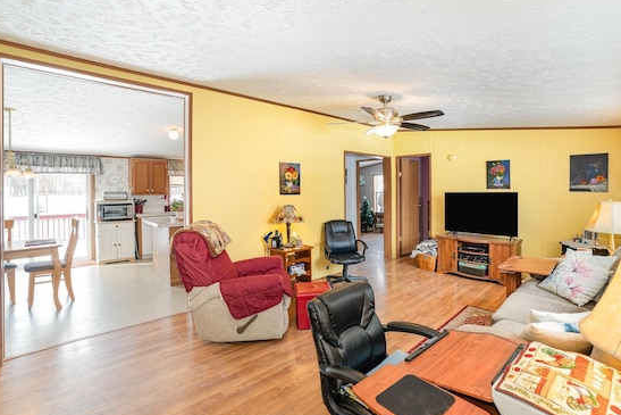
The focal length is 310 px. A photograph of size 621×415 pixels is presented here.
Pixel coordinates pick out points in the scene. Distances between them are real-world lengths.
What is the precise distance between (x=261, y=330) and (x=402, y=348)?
127cm

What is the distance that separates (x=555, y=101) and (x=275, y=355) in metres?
4.31

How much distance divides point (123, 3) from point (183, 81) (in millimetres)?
1454

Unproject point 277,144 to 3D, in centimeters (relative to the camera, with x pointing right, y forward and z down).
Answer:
(-44, 438, -88)

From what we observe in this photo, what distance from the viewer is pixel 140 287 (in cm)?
485

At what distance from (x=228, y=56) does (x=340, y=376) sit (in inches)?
103

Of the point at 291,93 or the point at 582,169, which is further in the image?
the point at 582,169

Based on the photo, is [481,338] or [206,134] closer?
[481,338]

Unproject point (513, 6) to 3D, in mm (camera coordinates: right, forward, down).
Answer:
(1266, 1834, -1250)

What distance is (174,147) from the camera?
671cm

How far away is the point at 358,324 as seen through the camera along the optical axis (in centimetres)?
174

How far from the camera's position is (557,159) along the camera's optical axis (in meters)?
4.87

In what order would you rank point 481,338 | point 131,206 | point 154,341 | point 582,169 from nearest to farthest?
point 481,338, point 154,341, point 582,169, point 131,206

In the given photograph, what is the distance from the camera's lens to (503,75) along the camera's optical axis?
294 centimetres

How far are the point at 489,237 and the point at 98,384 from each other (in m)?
5.26

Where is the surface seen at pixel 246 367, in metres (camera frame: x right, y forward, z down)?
(-0.49, 2.54, 1.27)

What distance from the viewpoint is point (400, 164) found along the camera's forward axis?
6.16m

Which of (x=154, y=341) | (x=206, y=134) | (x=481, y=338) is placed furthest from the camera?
(x=206, y=134)

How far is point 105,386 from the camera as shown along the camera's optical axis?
238cm

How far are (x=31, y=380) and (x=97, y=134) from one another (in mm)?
4198

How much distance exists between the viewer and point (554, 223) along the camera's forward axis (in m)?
4.92

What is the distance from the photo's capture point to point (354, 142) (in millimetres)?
5461

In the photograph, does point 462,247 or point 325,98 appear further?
point 462,247
